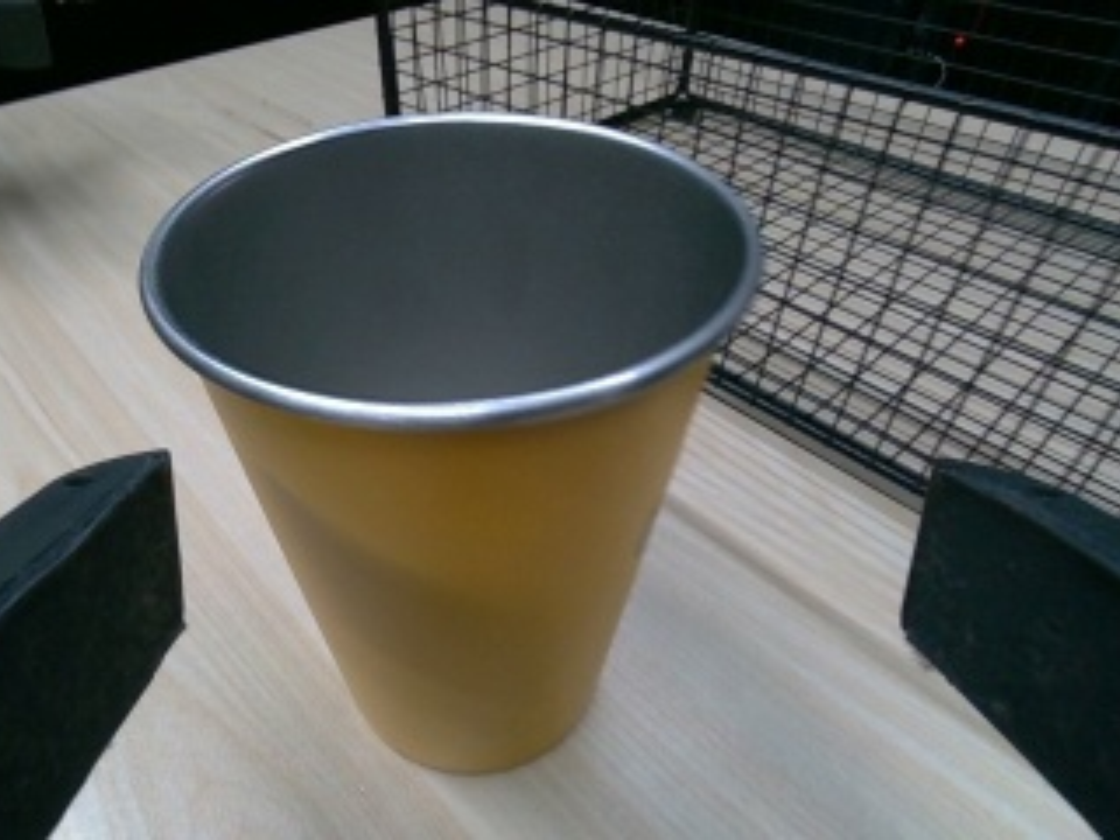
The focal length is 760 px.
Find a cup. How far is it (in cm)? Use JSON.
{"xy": [460, 474], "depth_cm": 8.7}
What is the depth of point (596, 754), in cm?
16.5
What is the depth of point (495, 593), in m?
0.108
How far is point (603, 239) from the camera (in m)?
0.140
